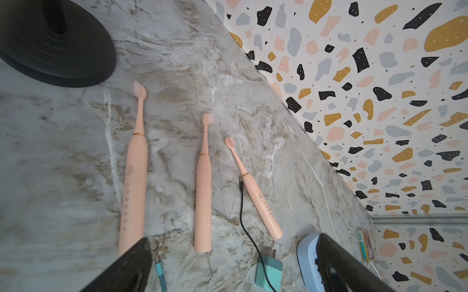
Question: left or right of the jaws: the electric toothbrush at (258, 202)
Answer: right

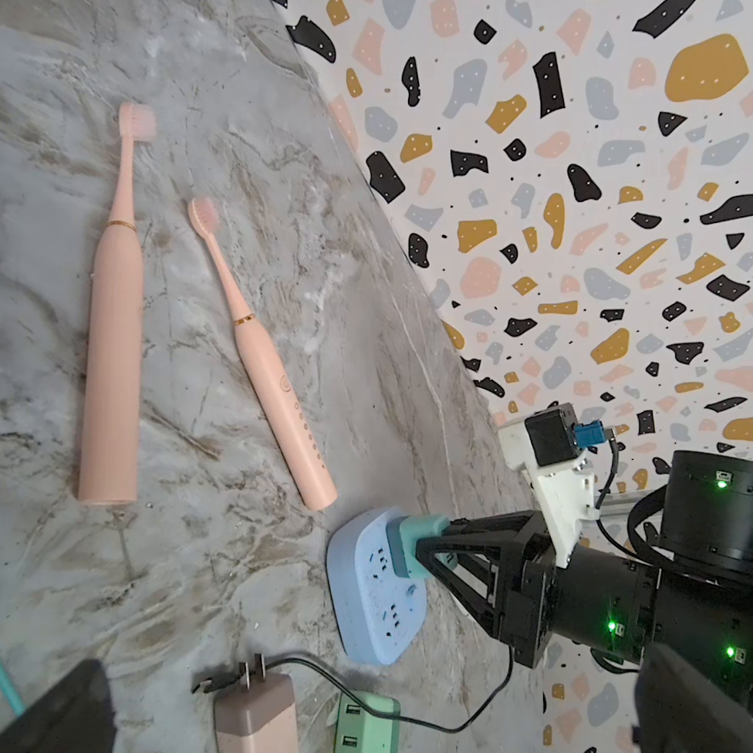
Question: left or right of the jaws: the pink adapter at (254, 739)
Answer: left

